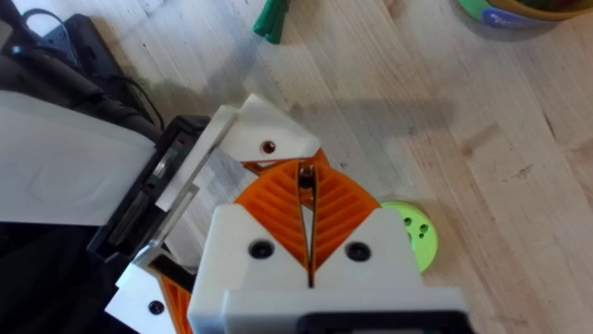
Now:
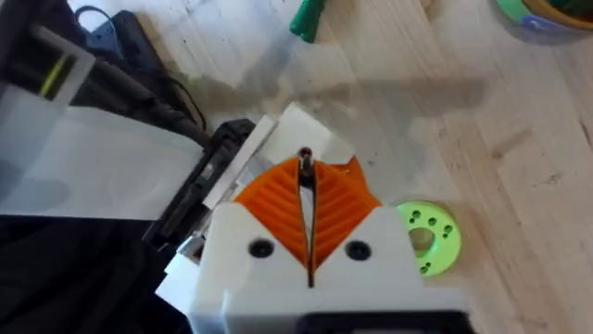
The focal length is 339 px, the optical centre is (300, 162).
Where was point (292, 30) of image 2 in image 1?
[256, 30]
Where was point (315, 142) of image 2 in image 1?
[279, 135]
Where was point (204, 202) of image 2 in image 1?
[157, 205]
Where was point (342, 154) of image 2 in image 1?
[308, 147]
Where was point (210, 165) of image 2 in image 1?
[163, 163]
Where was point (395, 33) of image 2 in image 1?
[360, 33]
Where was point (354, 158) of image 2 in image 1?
[320, 151]
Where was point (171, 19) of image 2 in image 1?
[129, 22]
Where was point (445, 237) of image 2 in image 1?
[421, 236]
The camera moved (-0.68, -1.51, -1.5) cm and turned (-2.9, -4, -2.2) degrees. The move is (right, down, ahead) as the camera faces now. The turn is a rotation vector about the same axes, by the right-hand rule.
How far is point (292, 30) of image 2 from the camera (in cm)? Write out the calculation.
In image 1: (256, 30)
Lens distortion: small
Without the rotation = (256, 30) rotated by (2.9, 4, 2.2) degrees = (285, 10)
Parallax in y = 10 − 30 = -20 px
Pixels from centre = 10 − 162 = -152 px
Depth = (focal length × move down − pixels from centre × move ahead) / parallax = (339 × (-1.51) − (-152) × (-1.5)) / (-20) = (-511.89 − 228) / (-20) = -739.89 / (-20) = 37.0 cm
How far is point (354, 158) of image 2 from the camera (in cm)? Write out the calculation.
In image 1: (320, 151)
Lens distortion: small
Without the rotation = (320, 151) rotated by (2.9, 4, 2.2) degrees = (345, 135)
Parallax in y = 135 − 158 = -23 px
Pixels from centre = 135 − 162 = -27 px
Depth = (focal length × move down − pixels from centre × move ahead) / parallax = (339 × (-1.51) − (-27) × (-1.5)) / (-23) = (-511.89 − 40.5) / (-23) = -552.39 / (-23) = 24.0 cm
